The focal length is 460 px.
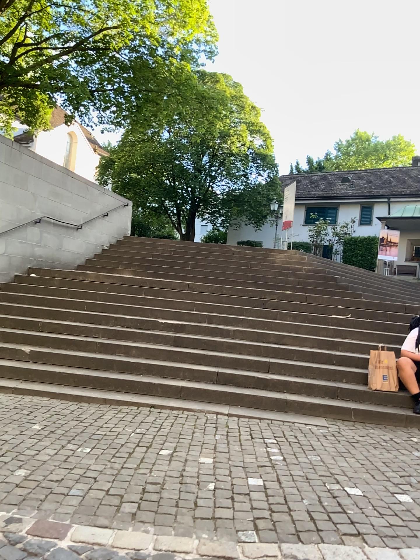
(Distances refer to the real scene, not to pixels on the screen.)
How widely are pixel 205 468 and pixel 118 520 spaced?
91 cm

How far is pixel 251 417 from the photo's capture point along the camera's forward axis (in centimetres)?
468

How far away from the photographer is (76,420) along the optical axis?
4.21 m

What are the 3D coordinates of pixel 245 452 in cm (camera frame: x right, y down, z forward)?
(28, 142, 369)

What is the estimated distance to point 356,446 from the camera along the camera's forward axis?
4.05m

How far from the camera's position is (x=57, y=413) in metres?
4.34

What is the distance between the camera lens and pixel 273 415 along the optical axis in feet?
15.7

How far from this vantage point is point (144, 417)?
4445 mm

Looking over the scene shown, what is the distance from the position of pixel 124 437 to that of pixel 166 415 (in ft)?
2.53

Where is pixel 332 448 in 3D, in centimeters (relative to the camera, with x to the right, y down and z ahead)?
(105, 148, 394)

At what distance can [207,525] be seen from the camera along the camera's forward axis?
8.52ft

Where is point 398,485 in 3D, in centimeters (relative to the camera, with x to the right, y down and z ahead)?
(134, 150, 329)

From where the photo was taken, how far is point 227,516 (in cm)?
270

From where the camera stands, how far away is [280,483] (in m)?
3.18
